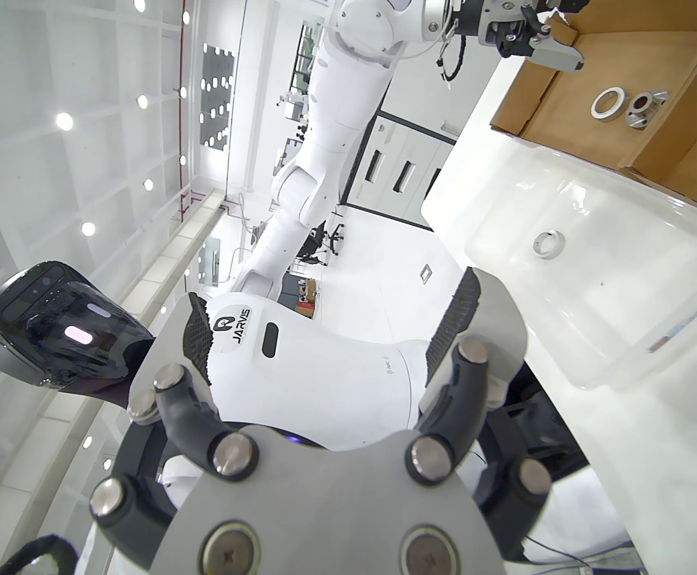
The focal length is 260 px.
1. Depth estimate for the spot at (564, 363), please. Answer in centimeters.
35.7 centimeters.
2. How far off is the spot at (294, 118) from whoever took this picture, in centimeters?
458.1 centimeters.
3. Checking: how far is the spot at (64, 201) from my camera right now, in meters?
3.236 meters.
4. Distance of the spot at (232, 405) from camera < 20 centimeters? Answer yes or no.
No.
